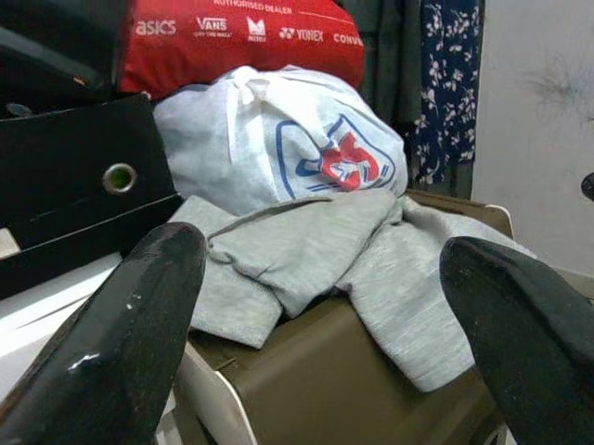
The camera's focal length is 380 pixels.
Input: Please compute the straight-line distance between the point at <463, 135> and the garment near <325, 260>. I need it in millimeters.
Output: About 1065 millimeters apart.
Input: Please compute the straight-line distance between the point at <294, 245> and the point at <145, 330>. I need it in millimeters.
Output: About 231 millimeters apart.
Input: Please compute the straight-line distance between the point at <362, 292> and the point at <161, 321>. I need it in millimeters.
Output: About 232 millimeters apart.
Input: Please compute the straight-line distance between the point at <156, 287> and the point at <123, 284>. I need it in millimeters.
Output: About 5 millimeters apart.
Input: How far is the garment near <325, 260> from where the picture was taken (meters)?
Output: About 0.293 meters from the camera.
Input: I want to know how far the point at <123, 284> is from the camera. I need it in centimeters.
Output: Around 6.5 centimeters.
